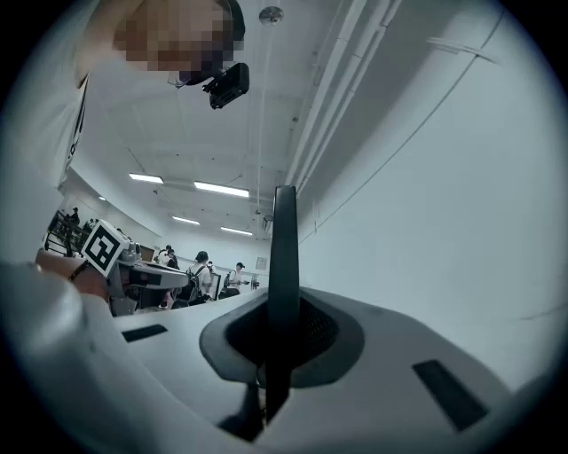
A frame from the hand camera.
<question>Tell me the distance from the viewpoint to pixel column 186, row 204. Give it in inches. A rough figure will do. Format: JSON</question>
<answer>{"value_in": 181}</answer>
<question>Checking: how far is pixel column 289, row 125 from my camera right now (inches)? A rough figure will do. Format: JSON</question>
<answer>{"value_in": 85}</answer>
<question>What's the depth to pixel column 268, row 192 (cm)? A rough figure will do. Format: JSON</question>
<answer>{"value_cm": 370}</answer>
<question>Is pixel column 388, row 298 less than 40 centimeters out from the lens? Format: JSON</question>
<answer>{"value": false}</answer>
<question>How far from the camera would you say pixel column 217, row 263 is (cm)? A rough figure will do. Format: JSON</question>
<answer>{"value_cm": 531}</answer>
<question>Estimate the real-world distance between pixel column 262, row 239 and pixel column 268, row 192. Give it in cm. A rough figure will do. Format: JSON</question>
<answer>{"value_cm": 282}</answer>
